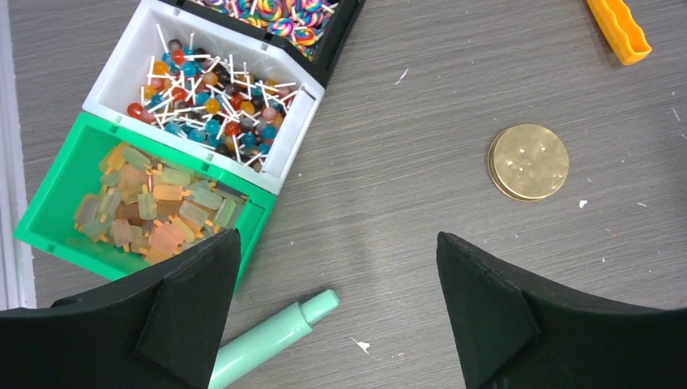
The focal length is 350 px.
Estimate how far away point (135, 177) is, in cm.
34.6
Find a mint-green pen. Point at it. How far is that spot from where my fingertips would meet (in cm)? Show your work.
Where the fingertips would meet: at (337, 238), depth ≈ 14.9 cm
Mint-green pen: at (263, 342), depth ≈ 32.4 cm
Ahead = object depth - fingertip depth = 32.4 - 14.9 = 17.5 cm
Right of the fingertips ≈ -7.2 cm
Down from the fingertips ≈ 11.7 cm
Total distance = √(ahead² + right² + down²) = √(17.5² + (-7.2)² + 11.7²) = 22.2 cm
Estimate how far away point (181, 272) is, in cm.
9.7
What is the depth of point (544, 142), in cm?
37.3
